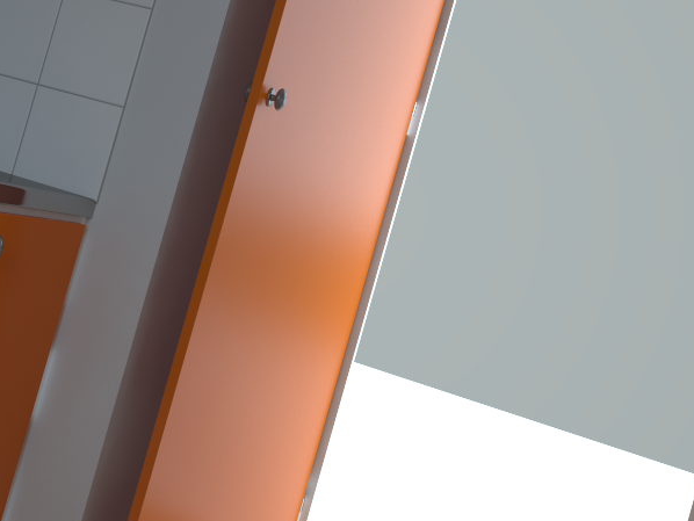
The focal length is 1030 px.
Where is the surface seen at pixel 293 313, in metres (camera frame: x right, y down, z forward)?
(-0.12, 0.11, 2.21)

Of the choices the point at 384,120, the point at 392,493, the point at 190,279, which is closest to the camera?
the point at 190,279

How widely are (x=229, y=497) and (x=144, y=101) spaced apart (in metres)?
0.85

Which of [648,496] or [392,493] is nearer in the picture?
[392,493]

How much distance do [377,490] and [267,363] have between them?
6.70 metres

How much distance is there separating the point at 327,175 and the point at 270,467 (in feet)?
2.22

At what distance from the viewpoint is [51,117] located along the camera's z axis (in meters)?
1.87

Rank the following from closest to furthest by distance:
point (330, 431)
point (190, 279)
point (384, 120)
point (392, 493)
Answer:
point (190, 279) → point (384, 120) → point (330, 431) → point (392, 493)

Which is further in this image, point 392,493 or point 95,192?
point 392,493

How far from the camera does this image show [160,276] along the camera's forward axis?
1.86 metres

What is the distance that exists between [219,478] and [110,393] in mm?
362

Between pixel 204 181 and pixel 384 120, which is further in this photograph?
pixel 384 120

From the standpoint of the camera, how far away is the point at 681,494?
42.2 ft

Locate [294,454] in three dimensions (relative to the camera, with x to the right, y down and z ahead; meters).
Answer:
(-0.13, 0.46, 2.47)

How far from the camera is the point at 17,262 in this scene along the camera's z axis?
1654 mm

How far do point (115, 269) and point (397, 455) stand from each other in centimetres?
863

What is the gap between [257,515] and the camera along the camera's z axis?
7.69ft

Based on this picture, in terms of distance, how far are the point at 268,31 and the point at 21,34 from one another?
1.63 ft

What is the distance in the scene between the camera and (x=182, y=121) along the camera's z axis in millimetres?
1814

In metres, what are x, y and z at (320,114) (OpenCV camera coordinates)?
(-0.05, -0.29, 2.04)

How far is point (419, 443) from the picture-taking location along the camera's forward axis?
11143 mm

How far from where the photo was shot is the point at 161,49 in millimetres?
1829

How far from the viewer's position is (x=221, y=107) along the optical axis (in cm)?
190
